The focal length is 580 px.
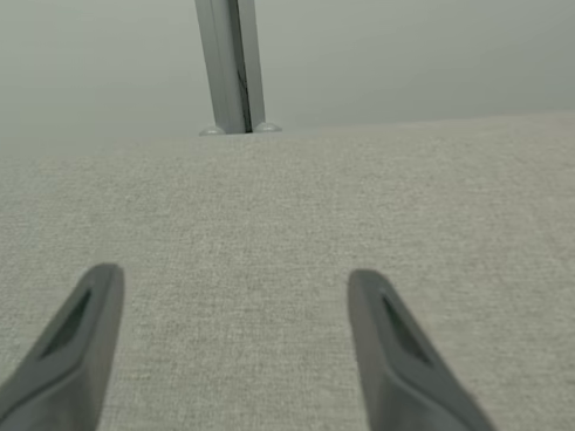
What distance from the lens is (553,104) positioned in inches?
26.53

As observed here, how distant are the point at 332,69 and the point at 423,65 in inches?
3.98

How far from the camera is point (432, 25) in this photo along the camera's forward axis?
643 millimetres

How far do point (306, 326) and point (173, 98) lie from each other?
531 millimetres

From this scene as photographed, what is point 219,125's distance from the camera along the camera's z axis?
0.722 m

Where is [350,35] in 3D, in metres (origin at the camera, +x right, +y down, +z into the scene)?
(0.068, -0.198, 0.654)

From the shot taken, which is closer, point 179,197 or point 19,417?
point 19,417

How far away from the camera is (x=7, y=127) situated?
731mm

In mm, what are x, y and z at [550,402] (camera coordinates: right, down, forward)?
(88, 63, 195)

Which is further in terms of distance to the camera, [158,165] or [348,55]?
[348,55]

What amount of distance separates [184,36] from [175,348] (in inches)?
20.35

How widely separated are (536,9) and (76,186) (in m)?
0.515

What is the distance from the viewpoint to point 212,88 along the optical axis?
2.279 ft

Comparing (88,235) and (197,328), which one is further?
(88,235)

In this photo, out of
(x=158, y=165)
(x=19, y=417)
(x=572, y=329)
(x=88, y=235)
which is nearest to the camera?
(x=19, y=417)

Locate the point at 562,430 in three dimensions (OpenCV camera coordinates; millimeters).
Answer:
(88, 69, 186)

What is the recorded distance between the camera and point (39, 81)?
0.696 meters

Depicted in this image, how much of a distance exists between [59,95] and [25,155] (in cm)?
31.8

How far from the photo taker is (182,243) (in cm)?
28.5

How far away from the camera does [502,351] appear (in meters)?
0.214

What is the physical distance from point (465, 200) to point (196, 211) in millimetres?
142

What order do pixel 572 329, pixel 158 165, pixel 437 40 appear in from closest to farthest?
pixel 572 329, pixel 158 165, pixel 437 40

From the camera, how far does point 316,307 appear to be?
0.239m
